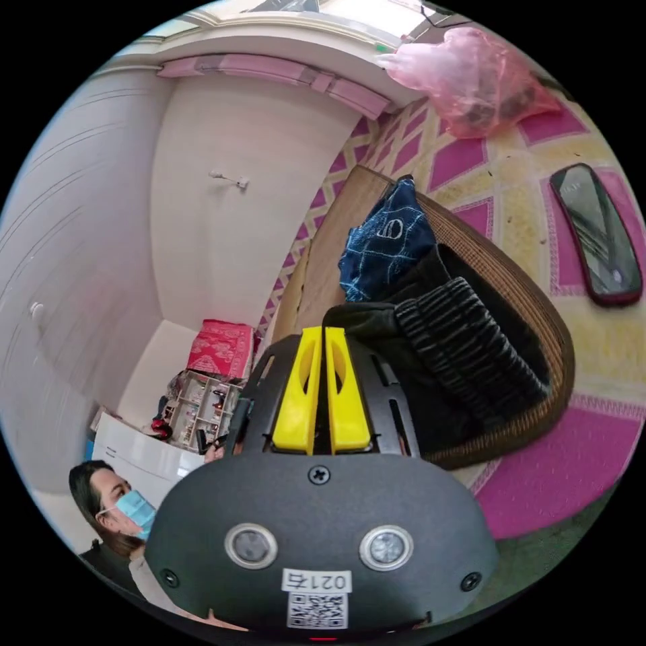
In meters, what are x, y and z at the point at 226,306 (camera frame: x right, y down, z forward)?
(-1.775, -0.401, 3.131)

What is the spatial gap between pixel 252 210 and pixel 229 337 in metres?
2.27

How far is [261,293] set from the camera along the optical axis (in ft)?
9.62

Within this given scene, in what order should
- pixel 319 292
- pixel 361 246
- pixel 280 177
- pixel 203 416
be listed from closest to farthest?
pixel 361 246 < pixel 319 292 < pixel 280 177 < pixel 203 416

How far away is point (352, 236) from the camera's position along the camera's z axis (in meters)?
0.63

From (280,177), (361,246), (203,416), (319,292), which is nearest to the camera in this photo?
(361,246)

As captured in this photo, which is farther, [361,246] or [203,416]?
[203,416]

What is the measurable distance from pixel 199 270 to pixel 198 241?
516mm

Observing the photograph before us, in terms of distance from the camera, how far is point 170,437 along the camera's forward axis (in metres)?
2.20

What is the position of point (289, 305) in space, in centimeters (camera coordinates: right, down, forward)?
(-38.7, -24.3, 197.2)

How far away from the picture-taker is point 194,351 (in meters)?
2.96

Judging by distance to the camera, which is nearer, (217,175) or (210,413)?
(217,175)

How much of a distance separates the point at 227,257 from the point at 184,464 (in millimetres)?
2998

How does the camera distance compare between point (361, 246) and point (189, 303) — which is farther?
point (189, 303)

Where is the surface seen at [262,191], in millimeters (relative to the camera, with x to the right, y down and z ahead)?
(-738, -1588, 1803)

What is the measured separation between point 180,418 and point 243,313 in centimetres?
224.4

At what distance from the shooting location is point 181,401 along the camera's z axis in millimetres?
2650

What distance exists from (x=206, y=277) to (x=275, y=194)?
5.653 feet

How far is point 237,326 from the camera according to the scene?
11.339 feet

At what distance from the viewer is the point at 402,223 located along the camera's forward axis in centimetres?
38.6

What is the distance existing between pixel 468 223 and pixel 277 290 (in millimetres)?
2845

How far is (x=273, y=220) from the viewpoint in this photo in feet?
6.84

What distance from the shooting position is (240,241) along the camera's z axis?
89.33 inches
